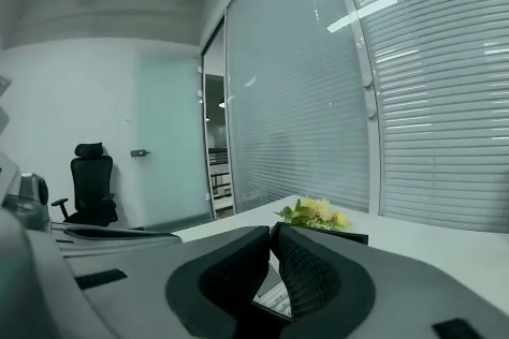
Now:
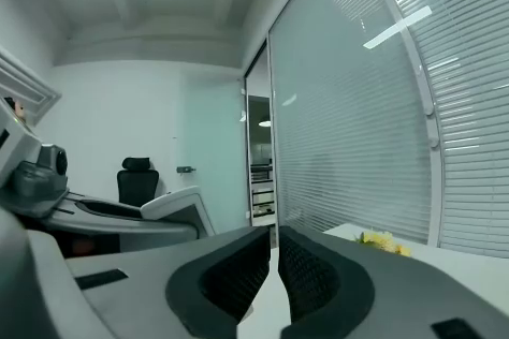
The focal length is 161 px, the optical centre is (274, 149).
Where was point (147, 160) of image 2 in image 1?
[100, 145]
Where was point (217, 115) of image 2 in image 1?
[173, 95]
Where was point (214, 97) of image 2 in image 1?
[170, 76]
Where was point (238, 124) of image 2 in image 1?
[195, 105]
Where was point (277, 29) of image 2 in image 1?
[235, 7]
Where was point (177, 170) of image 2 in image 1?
[131, 153]
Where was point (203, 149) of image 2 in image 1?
[158, 132]
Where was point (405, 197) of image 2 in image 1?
[349, 171]
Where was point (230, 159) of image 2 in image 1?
[187, 141]
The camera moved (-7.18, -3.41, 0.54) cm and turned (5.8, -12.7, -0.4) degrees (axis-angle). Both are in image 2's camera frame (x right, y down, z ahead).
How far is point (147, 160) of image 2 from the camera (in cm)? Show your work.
Same point in image 1: (100, 145)
Lens distortion: too large to triangulate
Depth by eye ≈ 164.6 cm
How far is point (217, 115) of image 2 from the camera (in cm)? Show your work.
Same point in image 1: (173, 95)
Lens distortion: too large to triangulate
Depth by eye ≈ 210.3 cm
